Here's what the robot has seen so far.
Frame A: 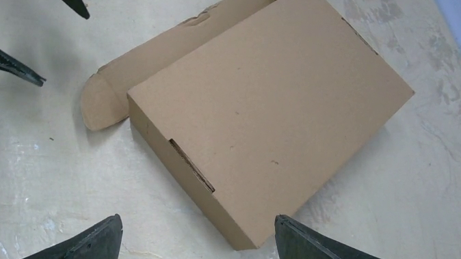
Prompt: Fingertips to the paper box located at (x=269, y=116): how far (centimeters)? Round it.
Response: 17 cm

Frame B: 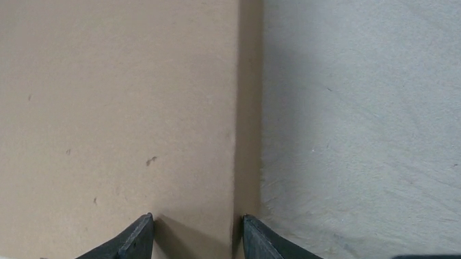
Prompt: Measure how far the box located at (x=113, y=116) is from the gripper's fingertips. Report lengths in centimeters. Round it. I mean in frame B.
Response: 7 cm

